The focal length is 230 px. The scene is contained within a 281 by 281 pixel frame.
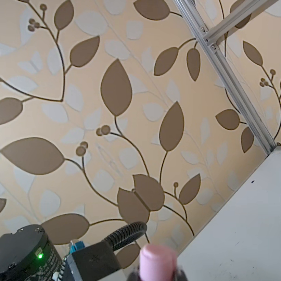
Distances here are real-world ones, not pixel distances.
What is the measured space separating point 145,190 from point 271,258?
38.1 cm

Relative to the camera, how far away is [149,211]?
2.381ft

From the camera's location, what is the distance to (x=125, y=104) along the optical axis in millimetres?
712

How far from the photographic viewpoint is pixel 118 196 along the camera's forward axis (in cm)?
70.3

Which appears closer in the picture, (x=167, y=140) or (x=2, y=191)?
(x=2, y=191)

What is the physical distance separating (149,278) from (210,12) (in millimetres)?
771

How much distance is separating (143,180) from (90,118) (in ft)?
0.78

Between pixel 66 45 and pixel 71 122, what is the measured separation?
0.659 ft

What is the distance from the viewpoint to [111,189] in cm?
69.8

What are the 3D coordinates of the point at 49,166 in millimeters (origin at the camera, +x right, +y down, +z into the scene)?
(-251, 70, 657)

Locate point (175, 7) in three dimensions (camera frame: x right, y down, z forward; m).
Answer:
(0.116, -0.402, 0.759)

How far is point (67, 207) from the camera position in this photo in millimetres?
667

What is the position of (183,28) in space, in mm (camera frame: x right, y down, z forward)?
(145, -342, 764)

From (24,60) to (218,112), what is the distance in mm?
608

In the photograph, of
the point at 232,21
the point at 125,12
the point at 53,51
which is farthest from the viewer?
the point at 125,12

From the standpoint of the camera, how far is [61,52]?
67.2 centimetres

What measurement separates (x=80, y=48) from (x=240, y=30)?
45.5cm

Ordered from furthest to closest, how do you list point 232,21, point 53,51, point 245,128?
point 245,128 > point 53,51 > point 232,21

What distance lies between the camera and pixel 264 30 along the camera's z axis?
23.08 inches

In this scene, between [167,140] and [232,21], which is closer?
[232,21]

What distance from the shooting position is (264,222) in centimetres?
54.3

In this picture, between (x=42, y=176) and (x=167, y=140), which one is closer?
(x=42, y=176)

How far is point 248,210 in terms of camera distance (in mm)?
618
